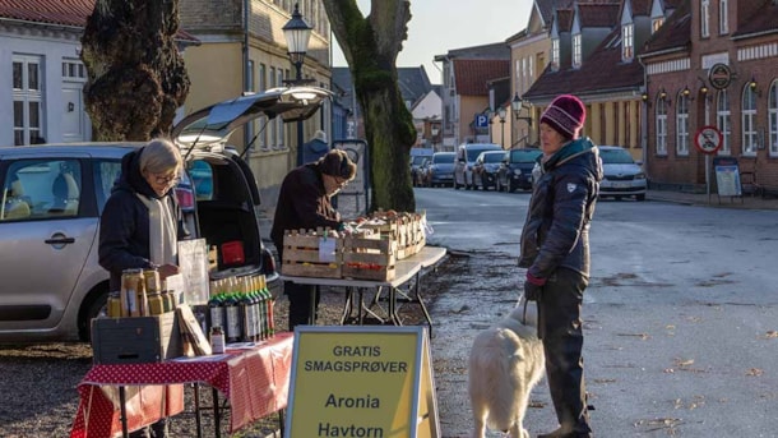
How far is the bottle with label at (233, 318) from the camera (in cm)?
784.0
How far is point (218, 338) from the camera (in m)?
7.58
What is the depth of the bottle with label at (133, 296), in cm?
729.7
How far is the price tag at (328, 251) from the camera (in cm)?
1100.8
